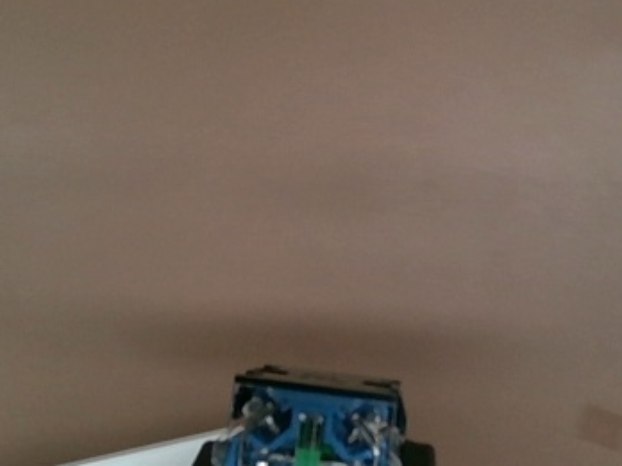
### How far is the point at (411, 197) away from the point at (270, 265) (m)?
Approx. 0.110 metres

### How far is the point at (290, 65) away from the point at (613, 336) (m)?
Approx. 0.289 metres

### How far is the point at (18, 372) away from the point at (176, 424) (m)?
Approx. 0.126 metres

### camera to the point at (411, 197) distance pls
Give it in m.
Approx. 0.472 metres

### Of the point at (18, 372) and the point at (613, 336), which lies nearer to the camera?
The point at (613, 336)

